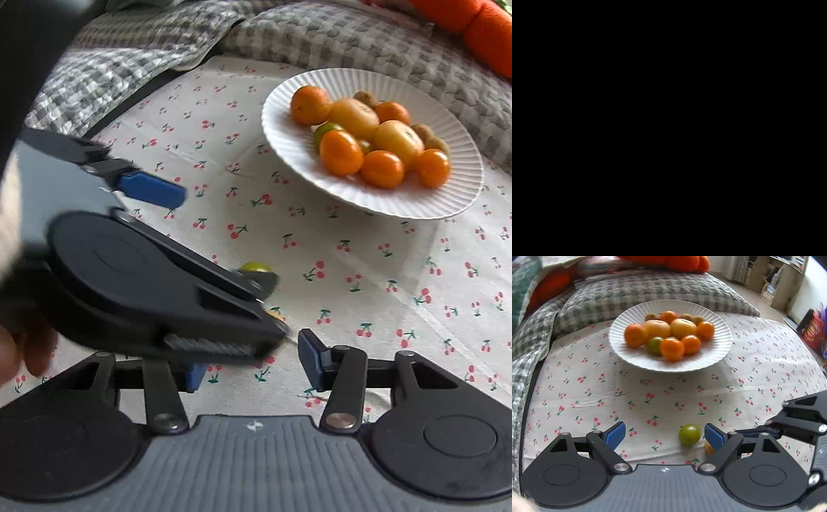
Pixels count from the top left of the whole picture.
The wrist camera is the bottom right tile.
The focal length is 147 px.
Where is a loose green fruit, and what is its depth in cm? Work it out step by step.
Position in the image: (689, 434)
Edge pixels: (678, 435), (701, 435)
Apparent size = 701 - 678 = 23 px
Physical size: about 2.7 cm
Depth = focal length * physical size / apparent size = 147 * 2.7 / 23 = 17.3 cm
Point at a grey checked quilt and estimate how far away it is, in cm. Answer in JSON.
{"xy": [634, 295], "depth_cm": 29.0}
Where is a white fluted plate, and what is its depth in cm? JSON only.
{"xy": [716, 348], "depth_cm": 22.0}
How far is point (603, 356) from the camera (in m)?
0.253
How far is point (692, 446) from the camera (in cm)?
17.6
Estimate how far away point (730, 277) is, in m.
1.533
